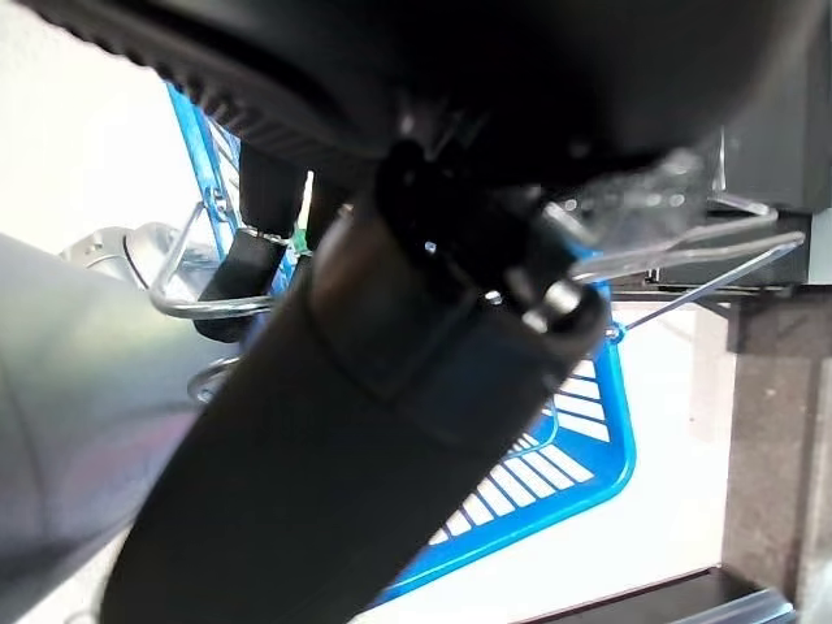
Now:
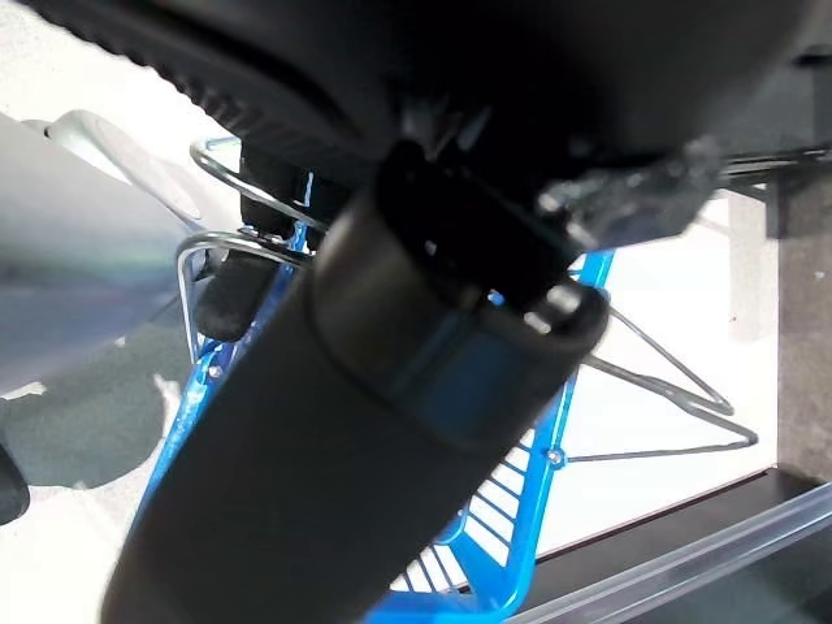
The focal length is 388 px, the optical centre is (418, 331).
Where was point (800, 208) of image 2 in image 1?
[757, 329]
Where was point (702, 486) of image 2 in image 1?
[649, 578]
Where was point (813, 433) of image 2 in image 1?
[755, 538]
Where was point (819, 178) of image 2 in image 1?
[777, 306]
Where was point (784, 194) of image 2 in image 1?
[745, 314]
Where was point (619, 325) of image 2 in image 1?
hidden
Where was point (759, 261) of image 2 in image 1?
[718, 371]
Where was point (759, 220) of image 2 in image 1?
[721, 334]
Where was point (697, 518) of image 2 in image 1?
[641, 609]
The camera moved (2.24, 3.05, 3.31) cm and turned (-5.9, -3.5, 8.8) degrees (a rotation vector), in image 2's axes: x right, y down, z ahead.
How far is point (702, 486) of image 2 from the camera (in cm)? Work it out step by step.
Match in image 1: (649, 578)
Lens distortion: small
Without the rotation = (649, 578) rotated by (5.9, 3.5, -8.8) degrees = (701, 495)
Disparity in y = 495 - 486 = 9 px, too small to triangulate
Estimated depth ≈ 69.6 cm
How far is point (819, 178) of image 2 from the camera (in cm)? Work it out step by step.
Match in image 1: (777, 306)
Lens distortion: too large to triangulate
Estimated depth ≈ 59.5 cm
